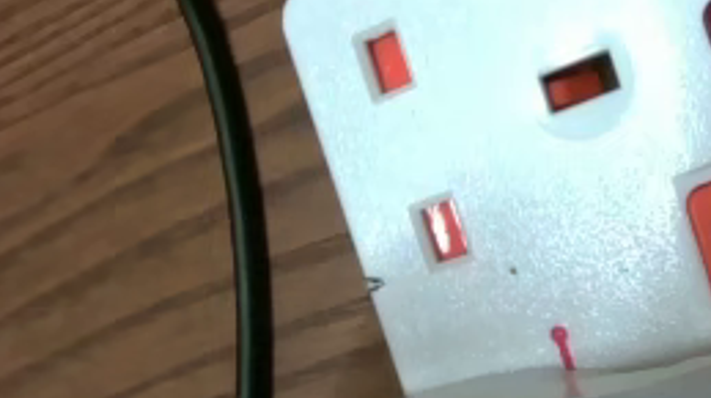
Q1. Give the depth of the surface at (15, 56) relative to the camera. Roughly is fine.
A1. approx. 0.18 metres

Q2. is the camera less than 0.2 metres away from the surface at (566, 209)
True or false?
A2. true

